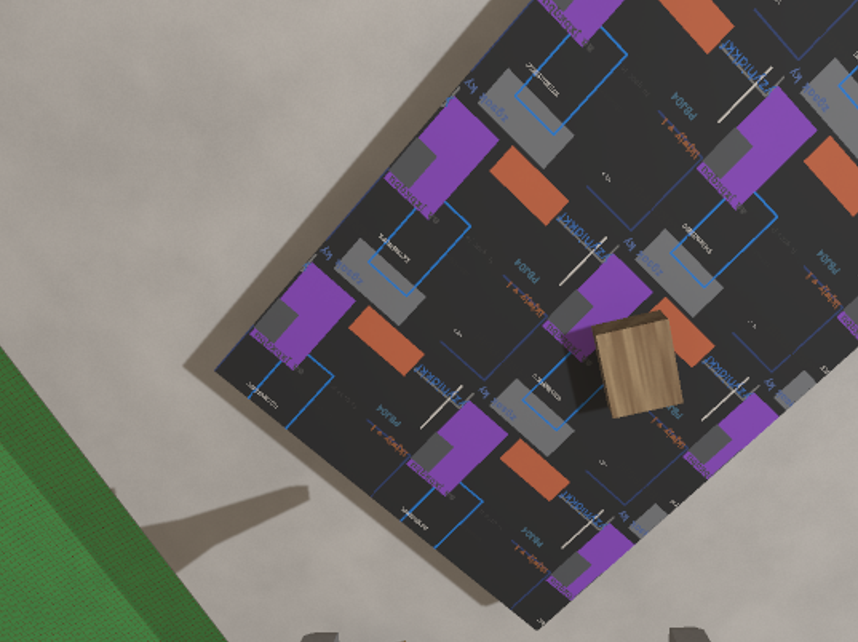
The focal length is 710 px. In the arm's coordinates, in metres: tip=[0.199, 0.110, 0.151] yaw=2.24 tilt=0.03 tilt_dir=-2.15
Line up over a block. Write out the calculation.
Block: at (638, 363)
Going straight down, the gripper lands at: (505, 424)
Error right in the picture ≈ 0.044 m
Error up in the picture ≈ 0.026 m
Picture right, in the arm's axes = (cos(yaw), sin(yaw)) = (cos(2.24), sin(2.24)) = (-0.620, 0.784)
Picture up, in the arm's axes = (-sin(yaw), cos(yaw)) = (-0.784, -0.620)
Move = error right · picture right + error up · picture up = 0.044 · (-0.620, 0.784) + 0.026 · (-0.784, -0.620) = (-0.048, 0.018) m
Goal = tip + move = (0.199, 0.110) + (-0.048, 0.018) = (0.151, 0.128) m
Distance to move = √((-0.048)² + 0.018²) = 0.051 m
Already lined up (within 0.02 m)? 0.051 ≥ 0.02, so no
